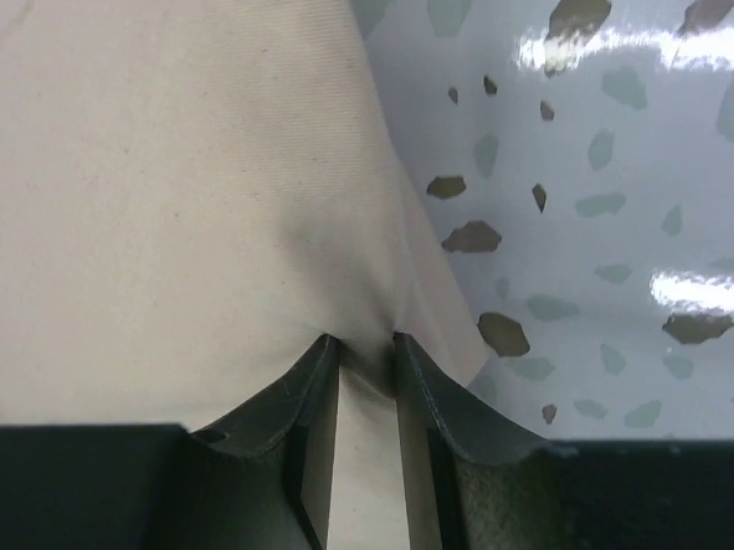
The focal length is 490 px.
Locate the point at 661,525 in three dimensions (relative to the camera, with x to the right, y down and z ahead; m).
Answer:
(0.018, 0.015, 0.029)

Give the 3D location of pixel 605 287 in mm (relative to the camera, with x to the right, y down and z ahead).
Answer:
(79, 4, 161)

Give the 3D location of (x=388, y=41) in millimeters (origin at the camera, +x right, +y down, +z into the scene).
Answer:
(7, -78, 164)

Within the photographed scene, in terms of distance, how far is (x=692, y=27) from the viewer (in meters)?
0.13

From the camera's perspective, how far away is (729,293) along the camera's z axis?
14.6 centimetres

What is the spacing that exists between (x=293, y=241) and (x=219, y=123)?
0.121ft

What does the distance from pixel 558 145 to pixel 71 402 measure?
0.23m

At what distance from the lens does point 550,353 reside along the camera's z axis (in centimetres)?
17.5

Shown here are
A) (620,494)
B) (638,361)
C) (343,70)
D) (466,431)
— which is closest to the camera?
(620,494)

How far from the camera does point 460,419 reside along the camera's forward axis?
8.2cm

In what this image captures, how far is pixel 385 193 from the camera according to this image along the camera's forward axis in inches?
4.80

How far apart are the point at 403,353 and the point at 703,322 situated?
0.325ft

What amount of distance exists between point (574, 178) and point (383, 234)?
0.07 meters

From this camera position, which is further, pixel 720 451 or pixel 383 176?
pixel 383 176

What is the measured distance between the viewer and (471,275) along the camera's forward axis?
17.8 cm

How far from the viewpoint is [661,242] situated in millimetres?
150

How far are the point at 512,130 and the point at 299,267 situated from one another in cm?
8.2

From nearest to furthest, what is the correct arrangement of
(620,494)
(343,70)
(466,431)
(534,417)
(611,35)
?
(620,494) < (466,431) < (343,70) < (611,35) < (534,417)

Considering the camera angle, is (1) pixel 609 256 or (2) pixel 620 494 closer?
(2) pixel 620 494

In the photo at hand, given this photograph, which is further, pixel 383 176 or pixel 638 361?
pixel 638 361

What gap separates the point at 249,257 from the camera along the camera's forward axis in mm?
139

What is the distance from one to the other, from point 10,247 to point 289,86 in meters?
0.14

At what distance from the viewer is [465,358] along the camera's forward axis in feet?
0.59
